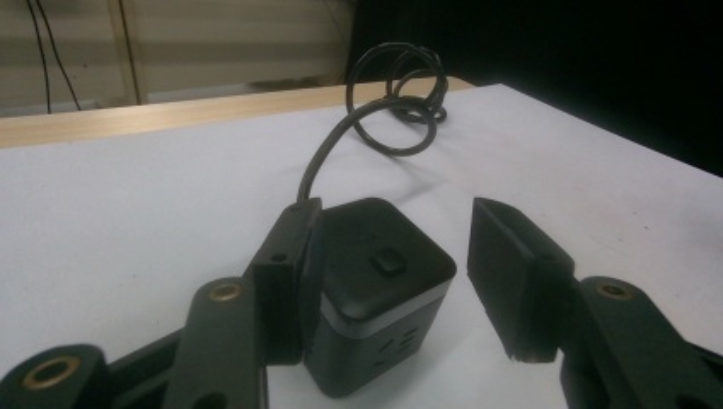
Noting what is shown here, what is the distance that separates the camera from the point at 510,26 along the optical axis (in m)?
0.836

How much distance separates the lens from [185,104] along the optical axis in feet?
1.297

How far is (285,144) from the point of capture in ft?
1.066

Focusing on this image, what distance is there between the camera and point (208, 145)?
0.301m

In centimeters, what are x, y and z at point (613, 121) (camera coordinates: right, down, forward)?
(46.2, -15.3, 67.6)

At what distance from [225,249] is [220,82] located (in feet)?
4.707

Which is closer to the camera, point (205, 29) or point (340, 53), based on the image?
point (205, 29)

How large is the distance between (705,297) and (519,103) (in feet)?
1.171

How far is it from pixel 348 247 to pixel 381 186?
0.154m

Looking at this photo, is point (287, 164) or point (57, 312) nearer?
point (57, 312)

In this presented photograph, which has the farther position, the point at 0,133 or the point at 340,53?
the point at 340,53

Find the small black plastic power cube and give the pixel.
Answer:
(375, 288)

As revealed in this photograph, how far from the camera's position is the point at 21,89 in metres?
1.091

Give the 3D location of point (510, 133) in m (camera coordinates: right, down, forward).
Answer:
(0.181, -0.087, 0.449)

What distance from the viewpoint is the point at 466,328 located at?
0.203 m

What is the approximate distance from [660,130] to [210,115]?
0.704 m

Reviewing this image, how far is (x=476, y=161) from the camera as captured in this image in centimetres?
37.0

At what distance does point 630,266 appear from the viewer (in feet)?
0.906
